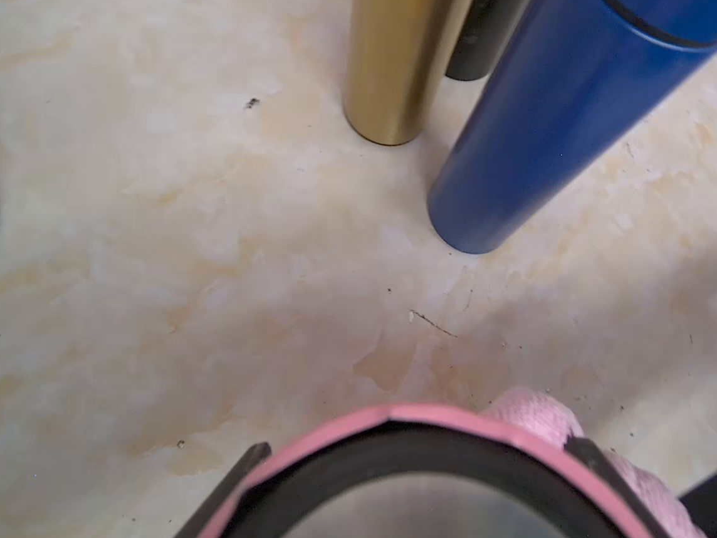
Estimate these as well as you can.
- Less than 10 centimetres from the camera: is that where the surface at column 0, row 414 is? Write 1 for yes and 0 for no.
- 0
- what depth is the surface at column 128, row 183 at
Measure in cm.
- 27.9 centimetres
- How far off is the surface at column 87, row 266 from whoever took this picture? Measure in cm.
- 26.5 centimetres
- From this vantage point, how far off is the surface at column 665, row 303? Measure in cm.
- 29.5 centimetres
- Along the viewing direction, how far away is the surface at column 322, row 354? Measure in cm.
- 26.4 centimetres
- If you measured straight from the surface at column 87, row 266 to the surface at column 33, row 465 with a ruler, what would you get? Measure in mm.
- 96 millimetres
